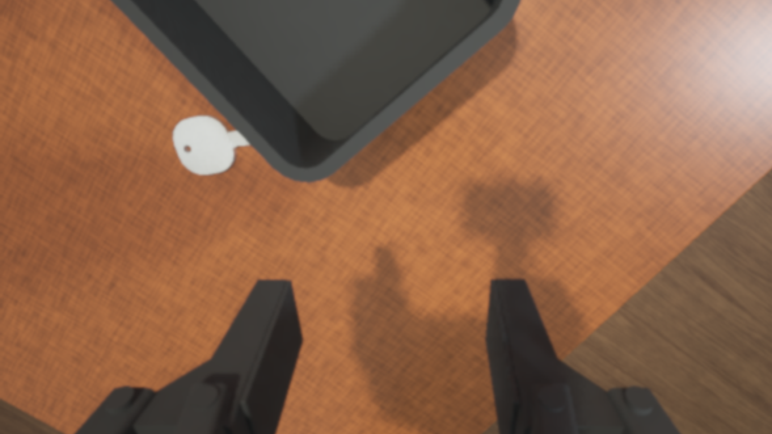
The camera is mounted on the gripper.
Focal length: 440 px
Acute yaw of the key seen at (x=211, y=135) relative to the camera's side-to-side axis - 13 degrees
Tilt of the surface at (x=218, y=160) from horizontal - 0 degrees
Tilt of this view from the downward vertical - 25 degrees
